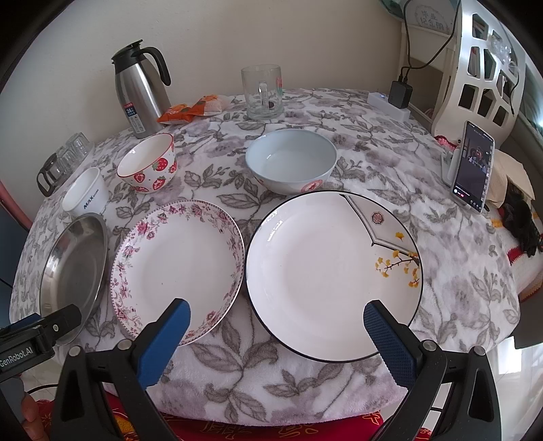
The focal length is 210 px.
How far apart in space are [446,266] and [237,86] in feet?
2.142

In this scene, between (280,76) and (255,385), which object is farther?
(280,76)

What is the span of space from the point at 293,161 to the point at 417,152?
26.3cm

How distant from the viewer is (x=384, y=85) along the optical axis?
47.6 cm

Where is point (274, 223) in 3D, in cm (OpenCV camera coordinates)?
(-0.1, -1.7, 22.2)

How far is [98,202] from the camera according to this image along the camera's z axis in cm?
29.0

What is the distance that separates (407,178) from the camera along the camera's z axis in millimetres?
274

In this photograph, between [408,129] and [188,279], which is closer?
[188,279]

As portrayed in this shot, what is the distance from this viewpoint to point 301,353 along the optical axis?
0.151 metres

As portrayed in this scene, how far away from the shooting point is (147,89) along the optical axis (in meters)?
0.337

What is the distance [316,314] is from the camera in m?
0.192

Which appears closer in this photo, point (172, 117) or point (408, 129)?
point (408, 129)

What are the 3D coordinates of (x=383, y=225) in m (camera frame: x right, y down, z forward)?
(0.125, -0.016, 0.220)

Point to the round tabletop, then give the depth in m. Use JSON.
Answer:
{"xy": [305, 112], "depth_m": 0.391}

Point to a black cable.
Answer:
[438, 51]

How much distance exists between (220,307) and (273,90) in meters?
0.392

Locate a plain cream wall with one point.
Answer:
(305, 41)

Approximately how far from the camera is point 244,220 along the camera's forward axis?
25.7 centimetres

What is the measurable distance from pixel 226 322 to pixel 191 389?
0.084m

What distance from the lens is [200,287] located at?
0.212 meters
